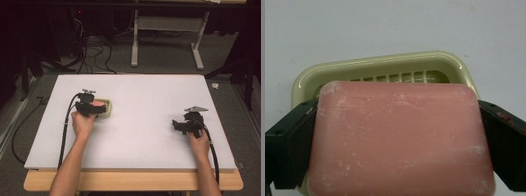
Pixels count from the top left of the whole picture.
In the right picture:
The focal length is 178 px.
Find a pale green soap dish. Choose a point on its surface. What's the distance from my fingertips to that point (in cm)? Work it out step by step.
Where the fingertips would meet: pixel (392, 109), depth ~ 11.4 cm
Pale green soap dish: pixel (375, 68), depth ~ 12.7 cm
Ahead = object depth - fingertip depth = 12.7 - 11.4 = 1.3 cm
Right of the fingertips ~ -1.1 cm
Down from the fingertips ~ -2.9 cm
Distance = sqrt(ahead**2 + right**2 + down**2) = sqrt(1.3**2 + (-1.1)**2 + (-2.9)**2) = 3.4 cm
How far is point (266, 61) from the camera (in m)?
0.161
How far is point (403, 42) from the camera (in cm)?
17.4
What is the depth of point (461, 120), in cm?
6.9
